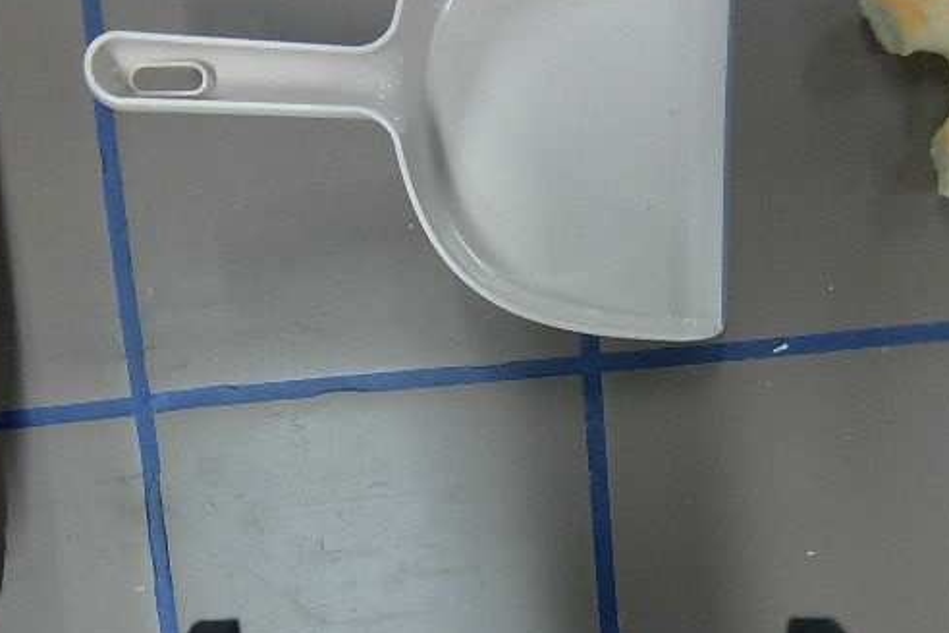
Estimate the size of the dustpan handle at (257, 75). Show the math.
True span: about 12.9 cm
Endpoints: (85, 69), (397, 81)
Span in the image = sqrt((397 - 85)^2 + (81 - 69)^2) = 312 px
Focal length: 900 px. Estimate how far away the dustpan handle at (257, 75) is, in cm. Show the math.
Distance from the camera = focal length * true span / span in the image = 900 * 12.9 / 312 = 37.2 cm
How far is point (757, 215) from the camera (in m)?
0.458
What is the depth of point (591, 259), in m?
0.460
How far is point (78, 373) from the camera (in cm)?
47.8
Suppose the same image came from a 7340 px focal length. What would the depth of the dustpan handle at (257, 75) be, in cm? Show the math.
Distance from the camera = focal length * true span / span in the image = 7340 * 12.9 / 312 = 303.5 cm
